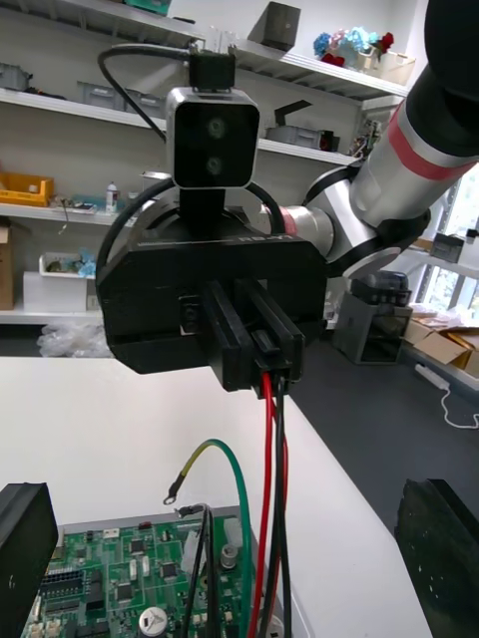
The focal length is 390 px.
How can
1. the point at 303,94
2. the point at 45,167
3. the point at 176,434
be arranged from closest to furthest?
1. the point at 176,434
2. the point at 45,167
3. the point at 303,94

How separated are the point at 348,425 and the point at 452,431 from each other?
0.606 m

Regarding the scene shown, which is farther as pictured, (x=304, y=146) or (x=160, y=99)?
(x=304, y=146)

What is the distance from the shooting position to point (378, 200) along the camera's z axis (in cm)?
36.0

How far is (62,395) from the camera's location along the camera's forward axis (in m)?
0.743

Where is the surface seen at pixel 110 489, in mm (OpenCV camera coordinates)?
(-176, 243, 546)

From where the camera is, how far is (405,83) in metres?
2.561

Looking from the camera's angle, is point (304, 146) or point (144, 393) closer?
point (144, 393)

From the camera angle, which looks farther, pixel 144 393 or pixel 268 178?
pixel 268 178

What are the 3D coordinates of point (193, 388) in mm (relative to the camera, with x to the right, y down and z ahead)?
(-92, 152, 841)

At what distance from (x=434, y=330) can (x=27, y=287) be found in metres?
2.703

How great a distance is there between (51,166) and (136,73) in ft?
2.629

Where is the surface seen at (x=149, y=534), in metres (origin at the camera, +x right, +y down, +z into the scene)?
(-0.073, 0.184, 0.328)

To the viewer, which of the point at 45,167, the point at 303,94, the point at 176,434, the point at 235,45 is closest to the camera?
the point at 176,434

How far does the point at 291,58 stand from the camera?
2359mm

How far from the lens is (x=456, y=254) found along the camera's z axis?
2402 mm

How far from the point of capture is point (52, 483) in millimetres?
539

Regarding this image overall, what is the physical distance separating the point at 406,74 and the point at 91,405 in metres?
2.882

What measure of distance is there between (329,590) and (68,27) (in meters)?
2.981

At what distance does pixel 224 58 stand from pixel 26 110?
279.6 cm

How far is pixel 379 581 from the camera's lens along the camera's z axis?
0.475m

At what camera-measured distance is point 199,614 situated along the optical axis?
270 mm

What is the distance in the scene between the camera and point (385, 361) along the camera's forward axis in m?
2.912
